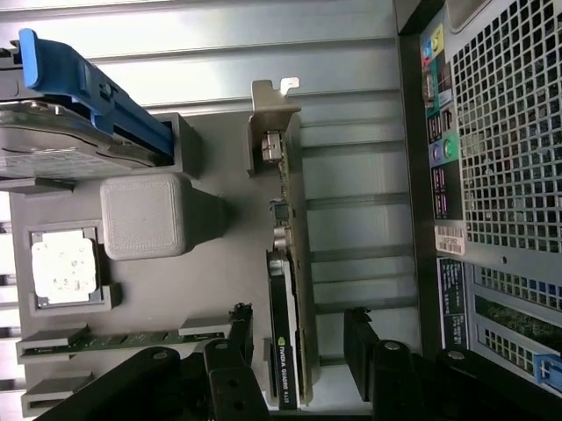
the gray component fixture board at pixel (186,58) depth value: 0.260m
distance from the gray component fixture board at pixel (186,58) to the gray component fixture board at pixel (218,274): 0.165m
